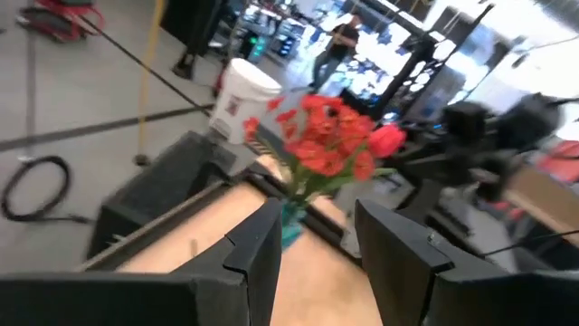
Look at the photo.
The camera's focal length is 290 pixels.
The red tulip at (386,139) has a width of 2.0 inches.
From the lens, the red tulip at (386,139) is about 15.2 inches away.
